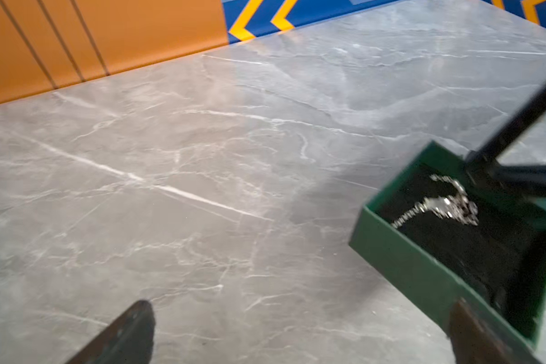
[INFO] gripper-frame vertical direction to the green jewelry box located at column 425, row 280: down
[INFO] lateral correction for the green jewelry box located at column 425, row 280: right
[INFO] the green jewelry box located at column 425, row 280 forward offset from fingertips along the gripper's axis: 4 centimetres
